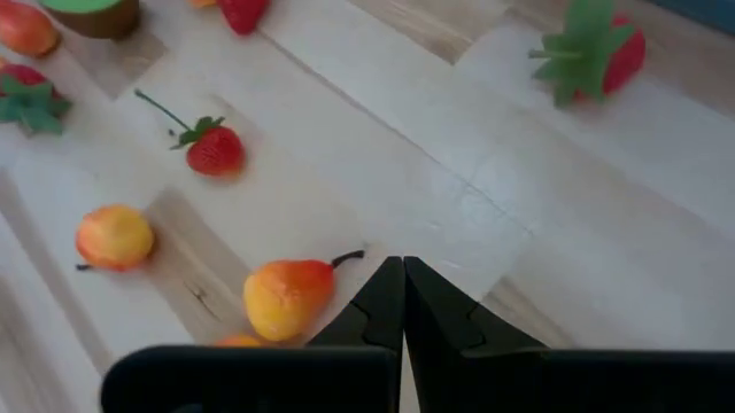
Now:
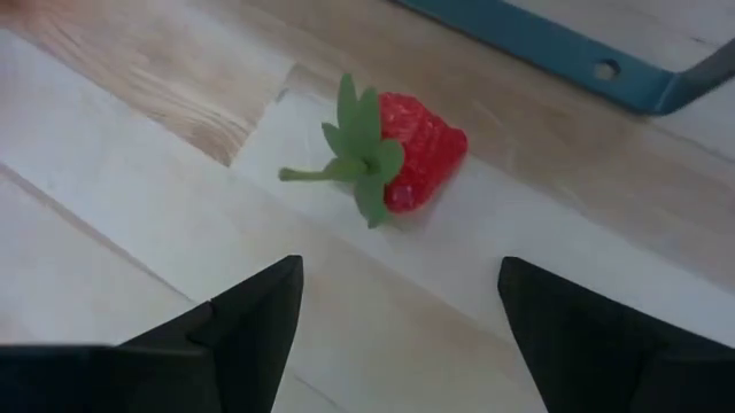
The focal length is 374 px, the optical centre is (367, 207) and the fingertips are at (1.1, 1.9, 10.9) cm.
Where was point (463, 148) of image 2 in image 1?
[644, 57]
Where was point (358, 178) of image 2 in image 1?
[570, 71]
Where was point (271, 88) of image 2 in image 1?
[491, 20]
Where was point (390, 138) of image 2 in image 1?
[620, 25]
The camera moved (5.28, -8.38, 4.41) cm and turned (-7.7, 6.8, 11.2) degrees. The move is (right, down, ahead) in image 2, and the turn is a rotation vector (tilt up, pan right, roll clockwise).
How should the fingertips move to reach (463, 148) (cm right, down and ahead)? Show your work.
Match in image 1: (644, 57)
Lens distortion: small
Corrected for the turn = (644, 57) rotated by (7.7, -6.8, -11.2) degrees = (560, -39)
Parallax in y = -39 - 148 = -187 px
Pixels from centre = -39 - 207 = -246 px
Depth = (focal length * move down - pixels from centre * move ahead) / parallax = (374 * (-8.38) - (-246) * 4.41) / (-187) = (-3134.12 - (-1084.86)) / (-187) = -2049.26 / (-187) = 11.0 cm
Right of the camera = (x - centre x) * depth / focal length = (463 - 367) * 11.0 / 374 = 2.8 cm
Down from the camera = (y - centre y) * depth / focal length = (148 - 207) * 11.0 / 374 = -1.7 cm
From the fingertips = (right, down, depth) - fingertips = (2.8, -1.7, 11.0) - (1.1, 1.9, 10.9) = (1.7, -3.6, 0.1) cm
Would the fingertips close on that exact spot? no
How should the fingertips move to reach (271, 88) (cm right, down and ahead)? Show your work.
Match in image 1: (491, 20)
Lens distortion: small
Corrected for the turn = (491, 20) rotated by (7.7, -6.8, -11.2) degrees = (406, -59)
Parallax in y = -59 - 88 = -147 px
Pixels from centre = -59 - 207 = -266 px
Depth = (focal length * move down - pixels from centre * move ahead) / parallax = (374 * (-8.38) - (-266) * 4.41) / (-147) = (-3134.12 - (-1173.06)) / (-147) = -1961.06 / (-147) = 13.3 cm
Right of the camera = (x - centre x) * depth / focal length = (271 - 367) * 13.3 / 374 = -3.4 cm
Down from the camera = (y - centre y) * depth / focal length = (88 - 207) * 13.3 / 374 = -4.2 cm
From the fingertips = (right, down, depth) - fingertips = (-3.4, -4.2, 13.3) - (1.1, 1.9, 10.9) = (-4.5, -6.1, 2.4) cm
Would the fingertips close on that exact spot? no
